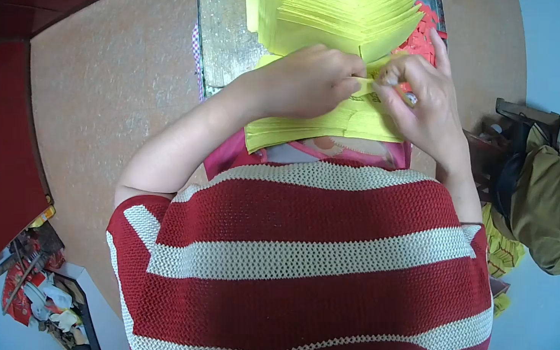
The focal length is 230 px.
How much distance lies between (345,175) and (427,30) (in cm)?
38.2

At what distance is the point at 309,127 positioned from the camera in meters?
0.252

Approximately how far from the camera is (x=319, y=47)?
7.62 inches

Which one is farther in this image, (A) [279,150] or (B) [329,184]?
(A) [279,150]

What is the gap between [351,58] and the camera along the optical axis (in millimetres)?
194

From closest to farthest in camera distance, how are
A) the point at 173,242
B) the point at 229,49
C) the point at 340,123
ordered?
the point at 173,242 → the point at 340,123 → the point at 229,49

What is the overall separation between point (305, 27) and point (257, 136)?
0.130 meters

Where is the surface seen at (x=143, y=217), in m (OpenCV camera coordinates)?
(-0.145, 0.047, 0.217)

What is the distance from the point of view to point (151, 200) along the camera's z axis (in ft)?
0.769

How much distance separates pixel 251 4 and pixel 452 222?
15.07 inches

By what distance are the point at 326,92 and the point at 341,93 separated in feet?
0.084

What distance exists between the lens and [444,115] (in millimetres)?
175

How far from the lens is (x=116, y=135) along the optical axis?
826mm

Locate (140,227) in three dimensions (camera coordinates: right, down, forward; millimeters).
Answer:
(-145, 57, 207)

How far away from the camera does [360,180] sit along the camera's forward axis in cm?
21.4

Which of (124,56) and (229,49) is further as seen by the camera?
(124,56)

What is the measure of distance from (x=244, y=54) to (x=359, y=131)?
0.206 metres

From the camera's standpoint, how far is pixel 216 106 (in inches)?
7.67

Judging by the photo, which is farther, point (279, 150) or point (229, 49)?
point (229, 49)

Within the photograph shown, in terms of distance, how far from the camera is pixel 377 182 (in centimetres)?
20.9

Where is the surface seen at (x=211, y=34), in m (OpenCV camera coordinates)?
(-0.106, -0.216, 0.300)

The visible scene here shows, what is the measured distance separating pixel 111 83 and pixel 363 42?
38.36 inches

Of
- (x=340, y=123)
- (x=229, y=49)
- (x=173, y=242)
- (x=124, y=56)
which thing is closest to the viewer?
(x=173, y=242)
